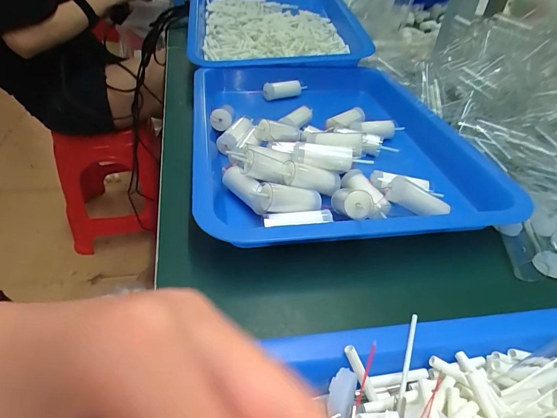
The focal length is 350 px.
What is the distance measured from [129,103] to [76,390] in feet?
2.987

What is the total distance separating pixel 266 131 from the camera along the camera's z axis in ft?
1.081

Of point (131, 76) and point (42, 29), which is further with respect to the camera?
point (131, 76)

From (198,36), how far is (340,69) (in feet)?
0.746

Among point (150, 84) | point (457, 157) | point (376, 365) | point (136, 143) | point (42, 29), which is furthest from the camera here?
point (136, 143)

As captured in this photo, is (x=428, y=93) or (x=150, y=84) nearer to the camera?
(x=428, y=93)

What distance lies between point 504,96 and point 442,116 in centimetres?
7.3

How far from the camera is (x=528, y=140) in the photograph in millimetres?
340

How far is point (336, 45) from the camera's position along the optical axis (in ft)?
1.840

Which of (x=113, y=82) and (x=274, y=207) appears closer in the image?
(x=274, y=207)

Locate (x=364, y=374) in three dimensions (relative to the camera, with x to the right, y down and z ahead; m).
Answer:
(0.040, 0.076, 0.161)

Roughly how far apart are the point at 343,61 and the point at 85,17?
1.879ft

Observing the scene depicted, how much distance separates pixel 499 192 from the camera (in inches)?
11.62

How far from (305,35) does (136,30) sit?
123.2 cm

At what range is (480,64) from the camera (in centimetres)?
44.5

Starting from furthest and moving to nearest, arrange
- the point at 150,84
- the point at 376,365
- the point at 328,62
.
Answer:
the point at 150,84 → the point at 328,62 → the point at 376,365

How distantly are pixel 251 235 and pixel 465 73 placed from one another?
0.383m

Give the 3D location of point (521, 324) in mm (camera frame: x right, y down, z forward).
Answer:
(129, 61, 185)

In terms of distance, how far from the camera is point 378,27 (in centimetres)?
75.3

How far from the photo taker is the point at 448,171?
36.6cm

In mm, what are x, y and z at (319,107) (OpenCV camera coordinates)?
(62, -150, 519)

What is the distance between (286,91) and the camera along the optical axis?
1.495 ft

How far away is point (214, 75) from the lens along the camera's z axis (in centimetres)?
45.6
